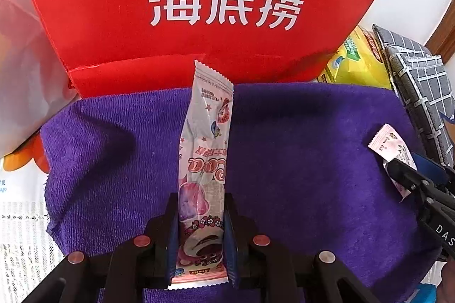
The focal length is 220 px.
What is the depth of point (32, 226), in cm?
12.3
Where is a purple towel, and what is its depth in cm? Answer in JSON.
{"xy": [305, 173], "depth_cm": 15.7}
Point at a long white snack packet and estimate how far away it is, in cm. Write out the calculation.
Location: (203, 151)
Edge pixels: (178, 172), (224, 174)
Size in pixels = √((224 - 178)² + (174 - 172)²) = 46 px
Actual size ≈ 2.2 cm
Depth = focal length · actual size / size in pixels = 220 · 2.2 / 46 = 10.5 cm
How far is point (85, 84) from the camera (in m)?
0.141
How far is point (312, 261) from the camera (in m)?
0.065
